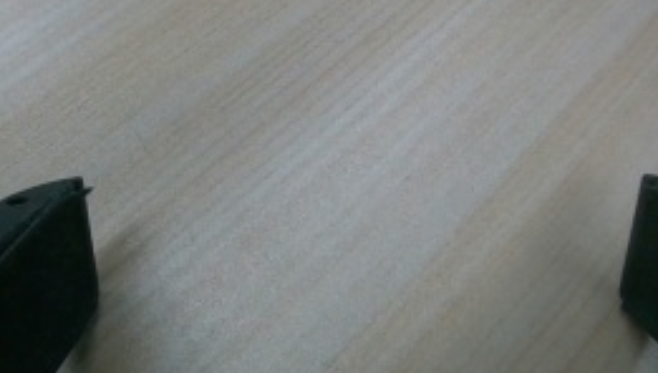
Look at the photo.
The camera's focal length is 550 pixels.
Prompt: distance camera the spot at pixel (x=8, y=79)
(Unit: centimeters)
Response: Its depth is about 11.6 cm.

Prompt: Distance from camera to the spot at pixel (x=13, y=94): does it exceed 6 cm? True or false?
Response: true

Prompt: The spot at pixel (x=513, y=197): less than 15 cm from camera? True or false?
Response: true

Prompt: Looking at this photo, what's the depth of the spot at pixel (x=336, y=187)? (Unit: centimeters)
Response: Somewhere near 10.8 cm.

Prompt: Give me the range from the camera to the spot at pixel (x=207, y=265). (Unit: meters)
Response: The spot at pixel (x=207, y=265) sits about 0.100 m away.

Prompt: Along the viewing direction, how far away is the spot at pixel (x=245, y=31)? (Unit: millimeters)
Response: 123 mm or so.

